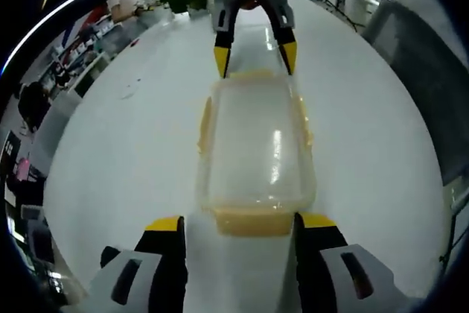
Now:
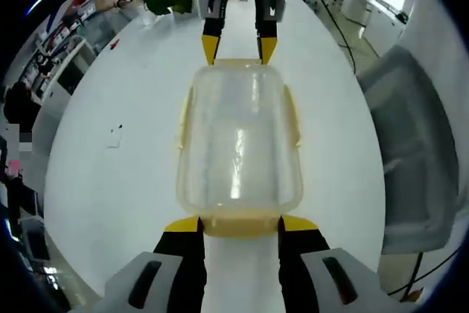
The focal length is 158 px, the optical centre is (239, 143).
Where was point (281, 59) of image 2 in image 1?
hidden
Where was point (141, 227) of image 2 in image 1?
[136, 158]
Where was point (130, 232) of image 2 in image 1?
[121, 169]
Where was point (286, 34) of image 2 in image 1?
hidden
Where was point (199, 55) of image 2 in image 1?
hidden
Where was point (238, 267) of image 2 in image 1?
[271, 197]
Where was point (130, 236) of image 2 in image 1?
[120, 175]
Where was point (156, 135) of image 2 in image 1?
[175, 74]
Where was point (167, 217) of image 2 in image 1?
[171, 136]
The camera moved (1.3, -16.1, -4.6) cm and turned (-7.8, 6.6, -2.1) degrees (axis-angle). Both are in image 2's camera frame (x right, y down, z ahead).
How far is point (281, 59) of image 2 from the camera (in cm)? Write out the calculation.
Same point in image 1: hidden, so can't triangulate
Estimated depth ≈ 34.1 cm
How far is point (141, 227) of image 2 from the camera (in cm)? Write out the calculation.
Same point in image 1: (136, 158)
Lens distortion: too large to triangulate
Estimated depth ≈ 21.5 cm
